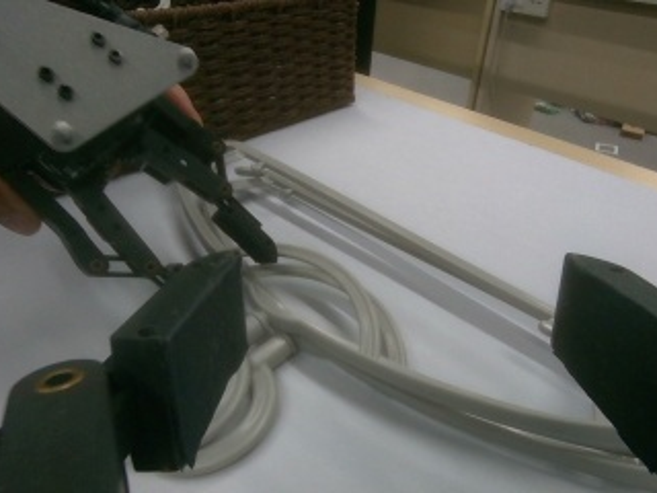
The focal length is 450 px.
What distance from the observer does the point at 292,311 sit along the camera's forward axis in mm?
260

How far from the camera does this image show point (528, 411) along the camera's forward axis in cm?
18.5

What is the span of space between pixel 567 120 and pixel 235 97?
225.7 centimetres

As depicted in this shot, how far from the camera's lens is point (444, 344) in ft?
0.788

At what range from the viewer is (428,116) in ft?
1.665

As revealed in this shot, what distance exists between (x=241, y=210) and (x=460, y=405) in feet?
0.481

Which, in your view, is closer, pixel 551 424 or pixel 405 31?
pixel 551 424

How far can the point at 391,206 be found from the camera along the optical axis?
1.155 ft

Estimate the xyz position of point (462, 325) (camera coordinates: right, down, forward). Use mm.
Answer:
(77, 45, 251)

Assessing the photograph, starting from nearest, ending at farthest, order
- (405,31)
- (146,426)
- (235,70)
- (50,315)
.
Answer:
(146,426)
(50,315)
(235,70)
(405,31)

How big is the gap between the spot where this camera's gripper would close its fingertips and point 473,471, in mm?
122

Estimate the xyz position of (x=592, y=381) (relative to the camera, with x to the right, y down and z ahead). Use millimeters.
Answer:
(54, 27, 87)

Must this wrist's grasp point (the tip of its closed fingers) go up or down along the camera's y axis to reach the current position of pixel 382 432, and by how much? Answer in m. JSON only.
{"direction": "down", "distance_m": 0.076}

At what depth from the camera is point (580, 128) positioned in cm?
212.5

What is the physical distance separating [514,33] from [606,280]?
1.742 metres

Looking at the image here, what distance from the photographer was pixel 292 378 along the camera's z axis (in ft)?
0.732

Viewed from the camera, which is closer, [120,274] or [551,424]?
[551,424]

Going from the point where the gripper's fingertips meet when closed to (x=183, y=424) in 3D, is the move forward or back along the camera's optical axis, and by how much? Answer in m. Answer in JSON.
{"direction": "back", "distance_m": 0.041}

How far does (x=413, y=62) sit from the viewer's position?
1.874m

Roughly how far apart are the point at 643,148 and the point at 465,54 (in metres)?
1.015

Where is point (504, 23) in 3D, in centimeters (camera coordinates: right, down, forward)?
(62.6, -79.3, 154.1)

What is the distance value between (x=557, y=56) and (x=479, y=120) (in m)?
1.193

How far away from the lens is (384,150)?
43.3 cm

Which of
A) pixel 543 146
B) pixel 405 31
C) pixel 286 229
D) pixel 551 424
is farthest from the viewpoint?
pixel 405 31

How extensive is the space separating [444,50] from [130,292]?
5.837 ft

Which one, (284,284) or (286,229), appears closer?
(284,284)

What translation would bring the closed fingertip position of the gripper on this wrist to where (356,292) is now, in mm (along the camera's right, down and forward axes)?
(0, 17, 139)
